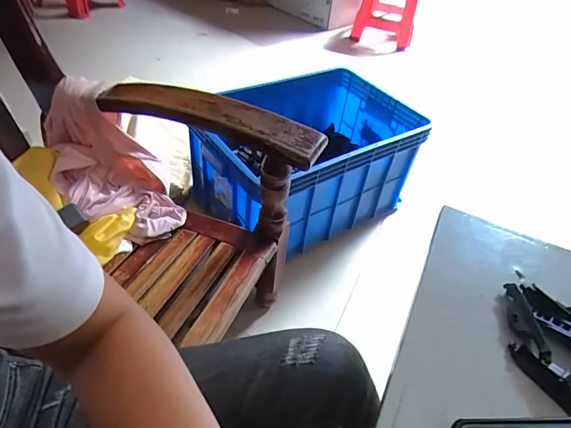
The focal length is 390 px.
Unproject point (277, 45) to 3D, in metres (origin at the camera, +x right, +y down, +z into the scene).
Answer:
(-0.056, -1.135, 2.640)

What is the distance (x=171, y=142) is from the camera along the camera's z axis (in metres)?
1.502

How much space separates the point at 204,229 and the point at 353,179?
1.487 ft

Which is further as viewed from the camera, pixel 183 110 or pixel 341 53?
pixel 341 53

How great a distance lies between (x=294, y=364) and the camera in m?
0.405

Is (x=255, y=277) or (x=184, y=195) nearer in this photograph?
(x=255, y=277)

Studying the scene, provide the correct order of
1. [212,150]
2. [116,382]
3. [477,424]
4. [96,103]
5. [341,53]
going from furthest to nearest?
[341,53] → [212,150] → [96,103] → [477,424] → [116,382]

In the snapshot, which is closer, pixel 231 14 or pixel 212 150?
pixel 212 150

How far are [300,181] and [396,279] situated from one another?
732 mm

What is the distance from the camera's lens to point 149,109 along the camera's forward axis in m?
0.688

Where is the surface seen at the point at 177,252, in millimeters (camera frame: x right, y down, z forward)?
(-204, 72, 742)

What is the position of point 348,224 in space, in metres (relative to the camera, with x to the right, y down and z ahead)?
(0.192, 0.032, 1.196)

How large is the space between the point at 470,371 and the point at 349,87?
109.7cm

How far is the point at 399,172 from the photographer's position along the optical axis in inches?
46.30

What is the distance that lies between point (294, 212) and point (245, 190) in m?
0.148

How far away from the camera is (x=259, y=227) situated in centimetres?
76.5

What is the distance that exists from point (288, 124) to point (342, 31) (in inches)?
87.83

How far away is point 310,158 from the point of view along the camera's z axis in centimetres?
60.7

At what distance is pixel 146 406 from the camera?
23.9 centimetres

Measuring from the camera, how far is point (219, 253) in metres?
0.731

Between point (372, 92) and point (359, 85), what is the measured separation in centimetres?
4.9

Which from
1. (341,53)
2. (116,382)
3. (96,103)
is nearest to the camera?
(116,382)

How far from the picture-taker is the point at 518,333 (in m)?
0.353
